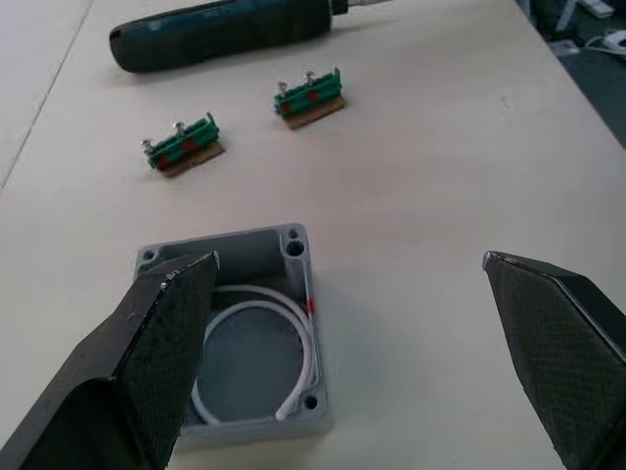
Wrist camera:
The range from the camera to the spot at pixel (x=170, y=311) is 2.9 inches.
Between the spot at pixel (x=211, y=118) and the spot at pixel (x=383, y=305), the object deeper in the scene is the spot at pixel (x=211, y=118).
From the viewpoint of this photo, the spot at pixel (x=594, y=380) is 2.4 inches away.
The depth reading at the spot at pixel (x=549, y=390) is 2.9 inches.
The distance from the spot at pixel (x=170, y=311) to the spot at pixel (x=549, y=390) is 2.9 inches.
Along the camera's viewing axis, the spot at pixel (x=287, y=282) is 7.4 inches out.
